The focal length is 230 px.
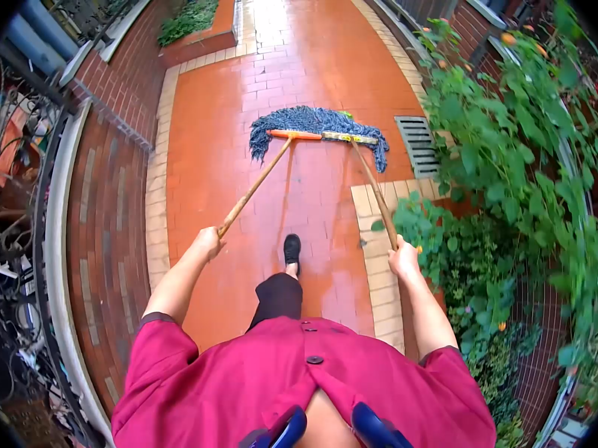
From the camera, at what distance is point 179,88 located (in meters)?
1.588

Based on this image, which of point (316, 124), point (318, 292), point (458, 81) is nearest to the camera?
point (458, 81)

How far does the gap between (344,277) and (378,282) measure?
23.1 centimetres

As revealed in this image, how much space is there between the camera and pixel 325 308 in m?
1.273

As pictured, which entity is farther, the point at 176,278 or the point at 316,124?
the point at 316,124

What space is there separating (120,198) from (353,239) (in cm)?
147.6

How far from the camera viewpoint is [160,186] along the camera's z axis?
142.9cm

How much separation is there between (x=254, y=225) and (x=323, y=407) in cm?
120.8

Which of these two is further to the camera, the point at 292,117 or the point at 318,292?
the point at 292,117

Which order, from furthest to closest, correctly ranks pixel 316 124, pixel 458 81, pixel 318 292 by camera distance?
pixel 316 124
pixel 318 292
pixel 458 81

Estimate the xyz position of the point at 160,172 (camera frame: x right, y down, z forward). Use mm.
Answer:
(-1016, -385, 1450)

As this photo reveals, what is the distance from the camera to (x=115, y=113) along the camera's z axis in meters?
0.981

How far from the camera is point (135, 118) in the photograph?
3.951 feet

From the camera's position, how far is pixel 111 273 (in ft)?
3.114

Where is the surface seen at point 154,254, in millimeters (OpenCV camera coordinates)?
(-975, 200, 1325)

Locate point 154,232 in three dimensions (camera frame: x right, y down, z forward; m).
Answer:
(-0.996, 0.052, 1.363)

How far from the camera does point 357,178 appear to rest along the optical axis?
1430 mm

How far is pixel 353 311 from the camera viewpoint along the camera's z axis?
1236 mm

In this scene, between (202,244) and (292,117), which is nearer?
(202,244)

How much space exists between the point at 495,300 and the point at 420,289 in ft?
1.601

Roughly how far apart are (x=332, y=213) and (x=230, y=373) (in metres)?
1.216

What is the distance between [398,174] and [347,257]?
2.158ft

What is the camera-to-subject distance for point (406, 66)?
164.9cm
